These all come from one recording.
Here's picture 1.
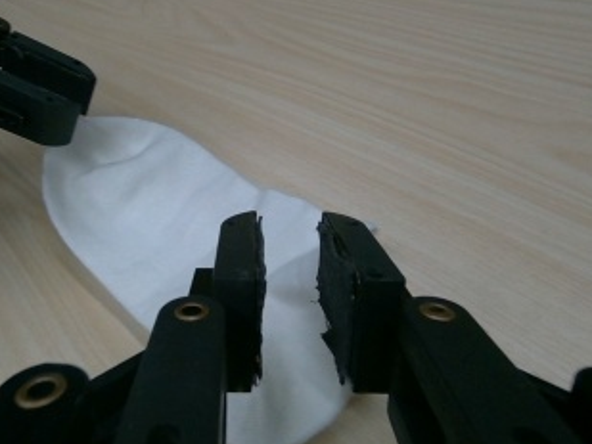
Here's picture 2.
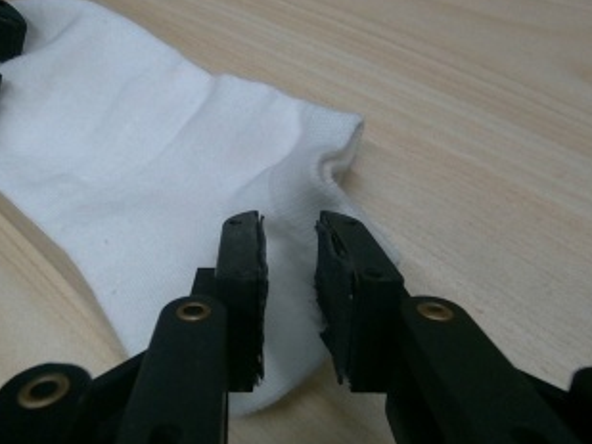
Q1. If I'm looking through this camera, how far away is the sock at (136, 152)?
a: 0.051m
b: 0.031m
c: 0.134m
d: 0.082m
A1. c

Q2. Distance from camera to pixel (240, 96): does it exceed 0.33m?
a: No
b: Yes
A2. a

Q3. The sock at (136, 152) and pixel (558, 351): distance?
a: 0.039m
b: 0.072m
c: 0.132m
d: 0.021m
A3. c

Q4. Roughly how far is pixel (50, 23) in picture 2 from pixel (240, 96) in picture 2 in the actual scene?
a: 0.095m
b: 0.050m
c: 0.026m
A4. a

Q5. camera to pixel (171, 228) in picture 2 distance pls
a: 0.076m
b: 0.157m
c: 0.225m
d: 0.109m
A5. d

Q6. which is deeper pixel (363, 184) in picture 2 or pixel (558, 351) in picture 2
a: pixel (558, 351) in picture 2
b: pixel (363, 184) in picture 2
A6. b

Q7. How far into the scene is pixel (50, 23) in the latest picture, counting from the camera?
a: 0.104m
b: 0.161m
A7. b

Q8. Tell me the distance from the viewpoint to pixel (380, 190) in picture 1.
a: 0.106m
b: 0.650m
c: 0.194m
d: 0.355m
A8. c

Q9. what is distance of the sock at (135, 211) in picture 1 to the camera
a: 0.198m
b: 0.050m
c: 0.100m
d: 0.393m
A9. a

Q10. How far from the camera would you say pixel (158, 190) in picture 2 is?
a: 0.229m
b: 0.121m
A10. b

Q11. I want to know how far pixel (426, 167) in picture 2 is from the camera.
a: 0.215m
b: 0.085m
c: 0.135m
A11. c

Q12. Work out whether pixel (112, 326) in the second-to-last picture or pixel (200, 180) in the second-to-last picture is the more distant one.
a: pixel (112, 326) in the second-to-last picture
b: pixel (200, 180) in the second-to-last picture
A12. b

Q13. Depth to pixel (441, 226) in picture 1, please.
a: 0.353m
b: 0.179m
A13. b

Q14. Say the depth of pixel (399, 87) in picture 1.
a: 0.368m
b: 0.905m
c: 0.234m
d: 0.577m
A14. c

